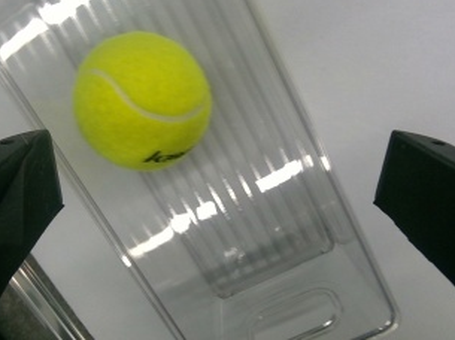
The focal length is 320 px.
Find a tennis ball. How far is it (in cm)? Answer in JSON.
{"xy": [142, 94], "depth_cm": 14.2}
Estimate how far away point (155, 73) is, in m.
0.144
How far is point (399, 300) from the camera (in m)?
0.232
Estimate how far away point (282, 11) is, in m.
0.184
